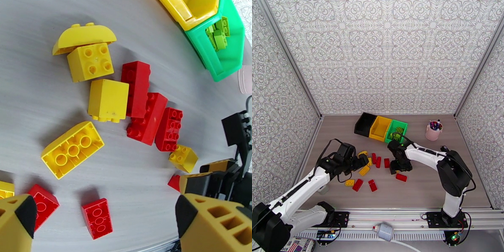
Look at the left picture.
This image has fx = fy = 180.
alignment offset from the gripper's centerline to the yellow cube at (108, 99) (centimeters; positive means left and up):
(-0.6, 2.2)
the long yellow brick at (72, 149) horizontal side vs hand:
left
